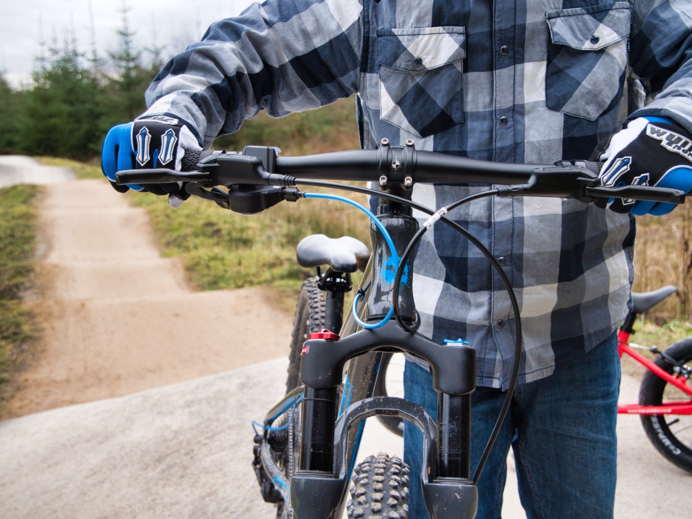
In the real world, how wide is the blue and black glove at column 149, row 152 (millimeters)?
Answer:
92 millimeters.
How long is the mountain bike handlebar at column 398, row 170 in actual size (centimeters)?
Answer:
64.9 centimeters.
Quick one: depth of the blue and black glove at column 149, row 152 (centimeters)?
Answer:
100.0 centimeters.
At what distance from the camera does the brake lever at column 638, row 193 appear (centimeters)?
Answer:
87.3 centimeters.
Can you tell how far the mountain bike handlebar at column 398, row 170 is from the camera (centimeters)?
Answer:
95.6 centimeters.
